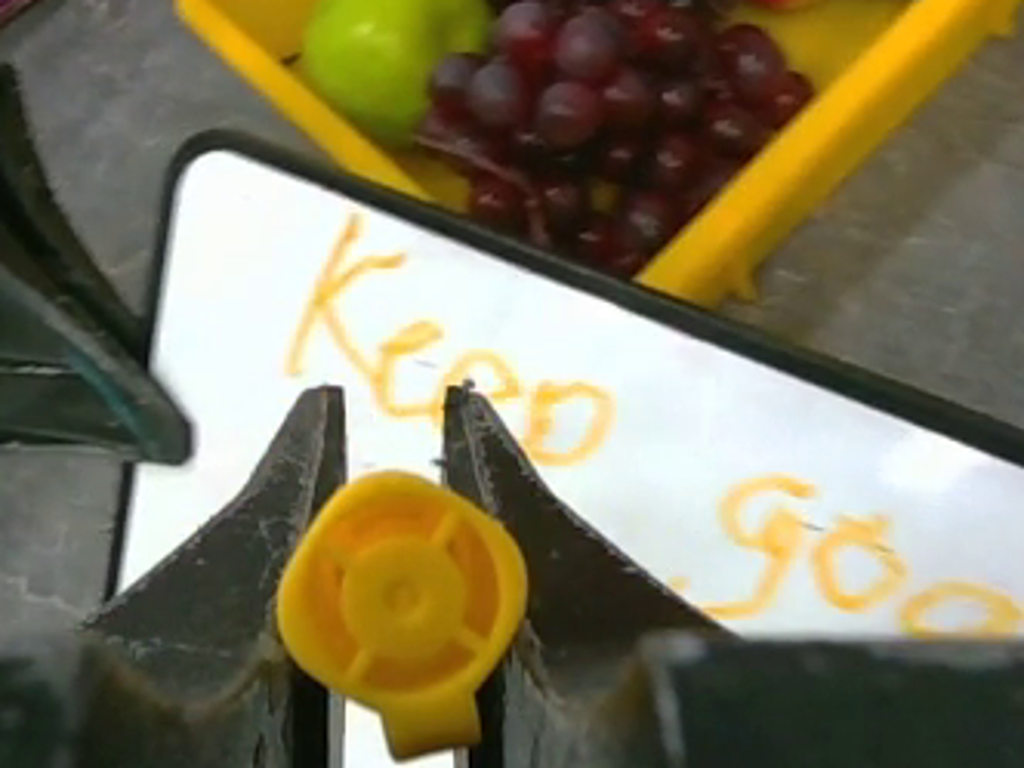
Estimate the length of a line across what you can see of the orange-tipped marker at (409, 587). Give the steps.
Real size ≈ 1.5 cm
Endpoints: (359, 706), (451, 490)
Apparent size = sqrt((451 - 359)^2 + (706 - 490)^2) = 235 px
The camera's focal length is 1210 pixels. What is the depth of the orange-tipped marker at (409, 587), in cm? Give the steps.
Distance from the camera = focal length * real size / apparent size = 1210 * 1.5 / 235 = 7.7 cm
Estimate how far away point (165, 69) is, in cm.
54.9
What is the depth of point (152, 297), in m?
0.33
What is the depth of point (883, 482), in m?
0.23
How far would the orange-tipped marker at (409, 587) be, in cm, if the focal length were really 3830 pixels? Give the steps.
Distance from the camera = focal length * real size / apparent size = 3830 * 1.5 / 235 = 24.4 cm
